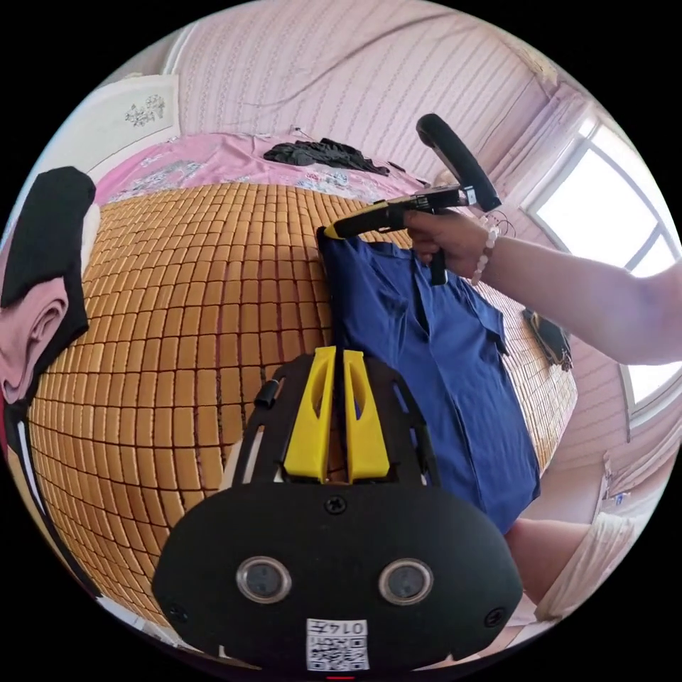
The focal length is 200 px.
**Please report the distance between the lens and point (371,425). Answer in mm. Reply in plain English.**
Point (371,425) is at a depth of 76 mm.

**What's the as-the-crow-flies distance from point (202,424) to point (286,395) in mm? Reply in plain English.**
A straight line from point (202,424) to point (286,395) would be 173 mm long.

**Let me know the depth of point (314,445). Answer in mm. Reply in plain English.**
Point (314,445) has a depth from the camera of 68 mm.

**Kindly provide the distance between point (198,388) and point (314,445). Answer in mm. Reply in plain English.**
The estimated distance from point (314,445) to point (198,388) is 205 mm.

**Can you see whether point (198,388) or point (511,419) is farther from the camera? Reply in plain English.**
Between point (198,388) and point (511,419), the greater distance from the camera belongs to point (511,419).

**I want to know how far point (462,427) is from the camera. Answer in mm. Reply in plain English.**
The scene depth at point (462,427) is 294 mm.

